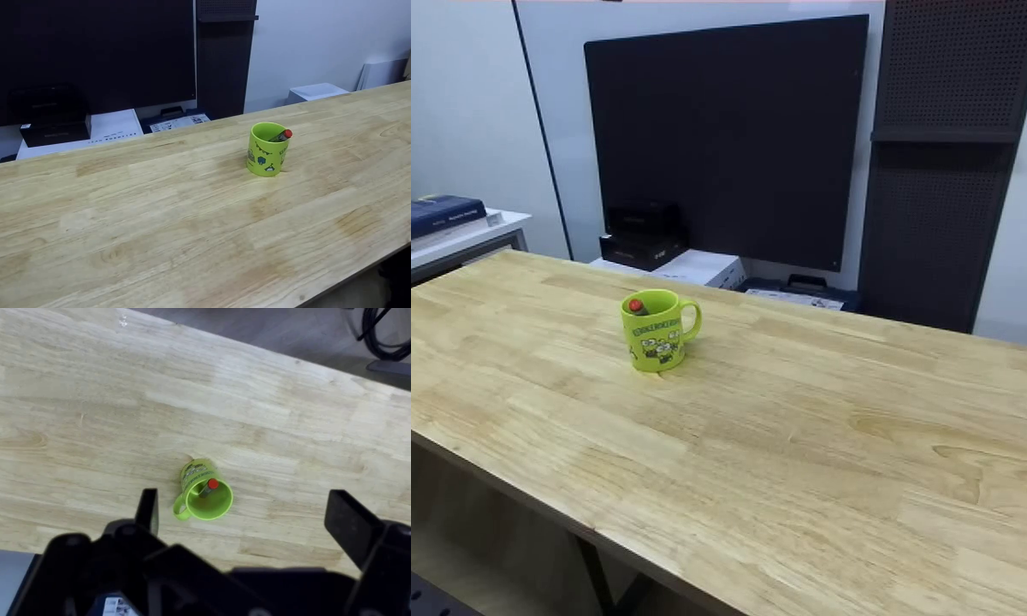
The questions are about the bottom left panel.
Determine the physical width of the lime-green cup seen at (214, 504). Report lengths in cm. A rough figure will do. roughly 9 centimetres
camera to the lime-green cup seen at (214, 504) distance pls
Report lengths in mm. Its depth is about 594 millimetres.
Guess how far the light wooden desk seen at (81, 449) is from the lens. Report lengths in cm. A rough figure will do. The depth is 59 centimetres.
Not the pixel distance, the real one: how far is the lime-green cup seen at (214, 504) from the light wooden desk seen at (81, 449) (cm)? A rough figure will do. Approximately 27 centimetres.
